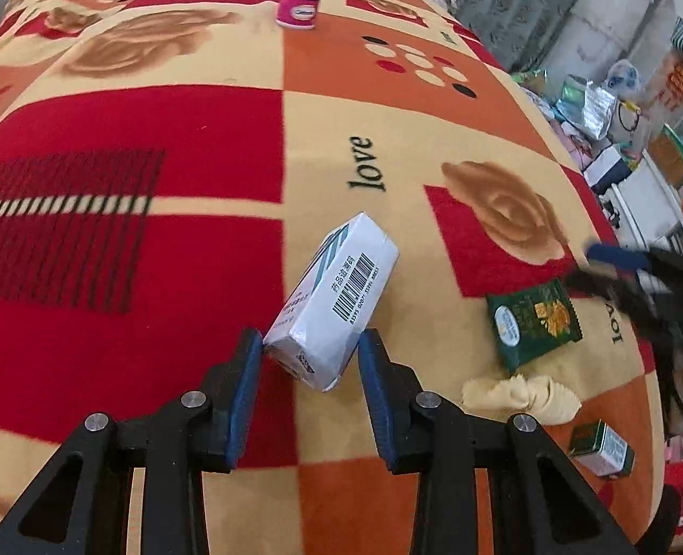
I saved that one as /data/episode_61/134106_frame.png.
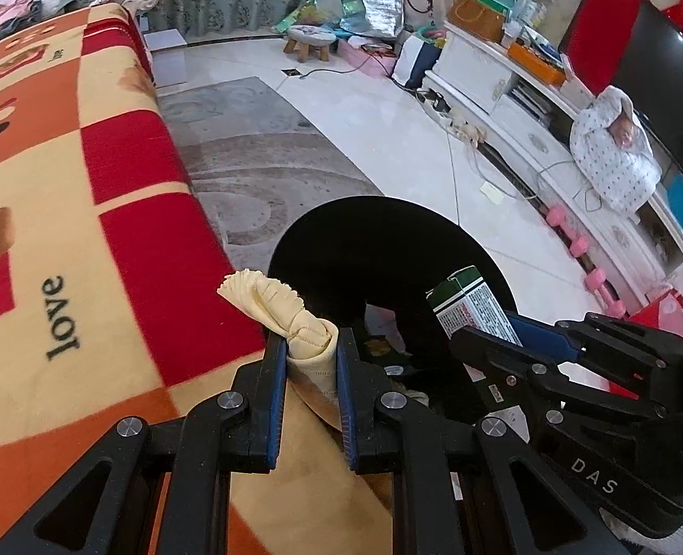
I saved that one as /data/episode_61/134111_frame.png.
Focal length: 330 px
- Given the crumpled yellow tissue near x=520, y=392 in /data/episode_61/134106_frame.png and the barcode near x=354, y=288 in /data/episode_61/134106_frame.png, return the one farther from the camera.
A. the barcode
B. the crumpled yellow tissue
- B
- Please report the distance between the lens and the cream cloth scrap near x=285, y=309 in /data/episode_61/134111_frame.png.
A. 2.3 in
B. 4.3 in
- B
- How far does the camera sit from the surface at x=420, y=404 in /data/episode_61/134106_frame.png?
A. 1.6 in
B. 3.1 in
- B
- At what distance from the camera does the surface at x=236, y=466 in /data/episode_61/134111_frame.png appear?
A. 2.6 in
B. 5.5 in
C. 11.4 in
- A
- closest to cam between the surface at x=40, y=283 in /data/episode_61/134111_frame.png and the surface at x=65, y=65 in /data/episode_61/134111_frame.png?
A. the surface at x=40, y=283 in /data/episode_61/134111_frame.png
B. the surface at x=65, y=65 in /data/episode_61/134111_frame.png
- A
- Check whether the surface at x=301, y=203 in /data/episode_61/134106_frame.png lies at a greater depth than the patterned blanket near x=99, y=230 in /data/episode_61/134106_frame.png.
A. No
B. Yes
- B
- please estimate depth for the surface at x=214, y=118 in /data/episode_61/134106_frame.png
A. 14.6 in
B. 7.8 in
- B
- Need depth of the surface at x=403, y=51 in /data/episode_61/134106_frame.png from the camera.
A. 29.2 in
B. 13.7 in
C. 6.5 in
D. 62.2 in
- B
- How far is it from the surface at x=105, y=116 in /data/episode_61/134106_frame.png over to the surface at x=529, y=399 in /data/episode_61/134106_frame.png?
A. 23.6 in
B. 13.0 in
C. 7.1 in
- B
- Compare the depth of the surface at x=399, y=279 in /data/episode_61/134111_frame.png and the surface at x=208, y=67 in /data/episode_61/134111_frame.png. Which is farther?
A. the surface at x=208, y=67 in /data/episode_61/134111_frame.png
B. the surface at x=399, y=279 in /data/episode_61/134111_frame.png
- A
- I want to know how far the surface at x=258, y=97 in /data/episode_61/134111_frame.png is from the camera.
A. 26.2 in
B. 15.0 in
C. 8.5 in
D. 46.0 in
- D
